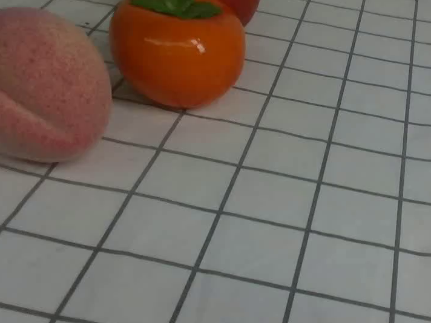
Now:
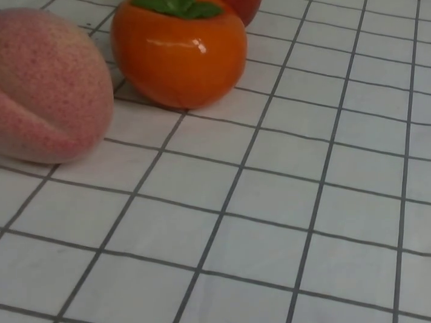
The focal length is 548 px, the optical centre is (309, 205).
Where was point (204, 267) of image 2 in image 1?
[202, 266]
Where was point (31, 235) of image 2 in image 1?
[29, 233]
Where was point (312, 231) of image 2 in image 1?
[309, 230]
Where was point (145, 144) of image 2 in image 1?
[143, 144]
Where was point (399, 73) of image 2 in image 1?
[397, 73]
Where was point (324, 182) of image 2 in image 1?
[322, 182]
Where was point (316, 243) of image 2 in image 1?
[314, 242]
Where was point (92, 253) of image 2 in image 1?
[89, 251]
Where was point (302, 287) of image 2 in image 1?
[299, 286]
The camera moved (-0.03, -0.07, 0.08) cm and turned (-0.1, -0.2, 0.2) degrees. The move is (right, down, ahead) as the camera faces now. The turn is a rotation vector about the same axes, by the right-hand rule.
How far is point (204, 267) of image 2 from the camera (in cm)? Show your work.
In image 1: (202, 266)
Lens distortion: small
Corrected for the turn = (202, 266) rotated by (0.1, 0.2, -0.2) degrees = (204, 265)
Shift in y = 265 - 267 = -2 px, too small to triangulate
Depth ≈ 27.1 cm
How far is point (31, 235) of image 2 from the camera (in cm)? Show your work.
In image 1: (29, 233)
Lens distortion: small
Corrected for the turn = (29, 233) rotated by (0.1, 0.2, -0.2) degrees = (32, 233)
Shift in y = 233 - 235 = -2 px, too small to triangulate
Depth ≈ 27.4 cm
